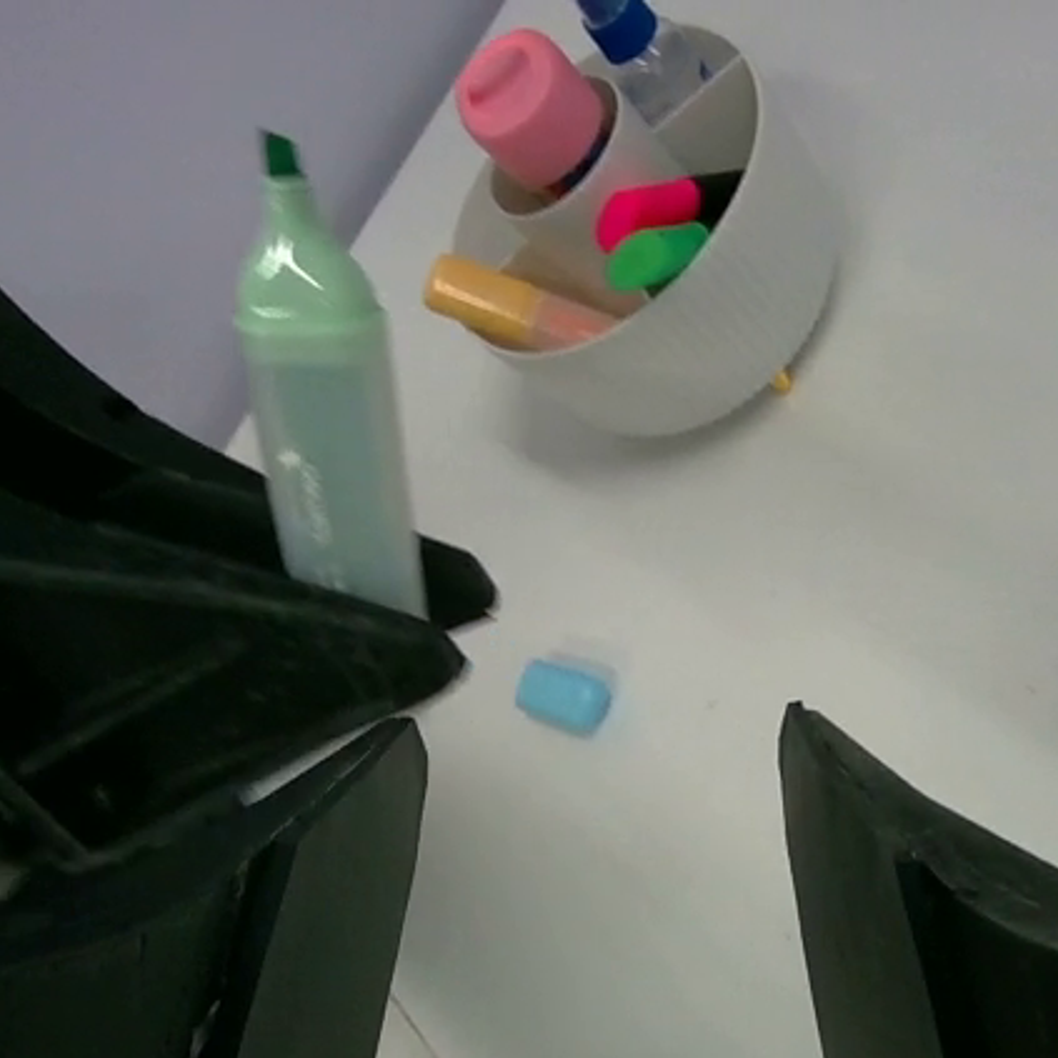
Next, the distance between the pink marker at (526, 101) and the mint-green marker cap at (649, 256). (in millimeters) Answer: 66 mm
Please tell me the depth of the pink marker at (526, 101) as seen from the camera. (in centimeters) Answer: 32.6 cm
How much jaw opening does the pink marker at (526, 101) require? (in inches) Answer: 2.0 in
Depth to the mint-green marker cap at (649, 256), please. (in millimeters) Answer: 326 mm
